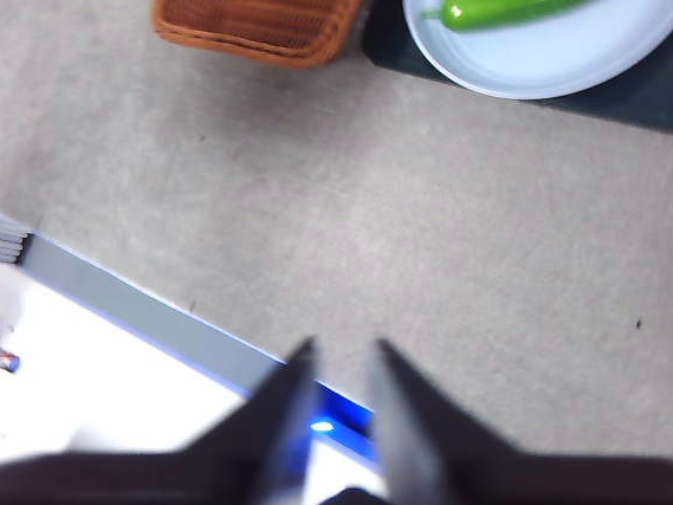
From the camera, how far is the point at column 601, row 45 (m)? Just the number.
0.366
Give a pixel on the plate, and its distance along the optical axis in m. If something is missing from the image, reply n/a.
column 549, row 64, 0.379 m
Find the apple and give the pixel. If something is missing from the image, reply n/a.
n/a
